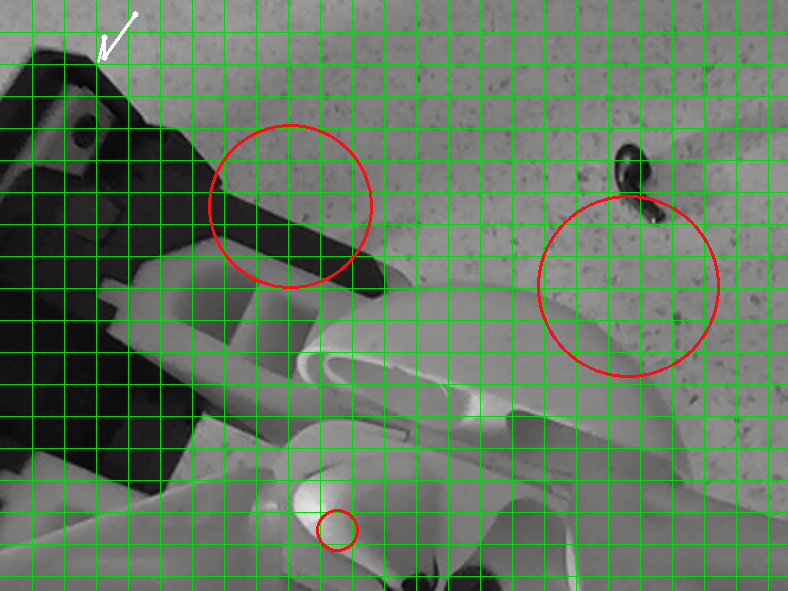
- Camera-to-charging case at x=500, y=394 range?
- 9.4 centimetres
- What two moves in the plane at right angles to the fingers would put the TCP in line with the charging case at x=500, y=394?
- right: 0.8 centimetres; up: 1.1 centimetres
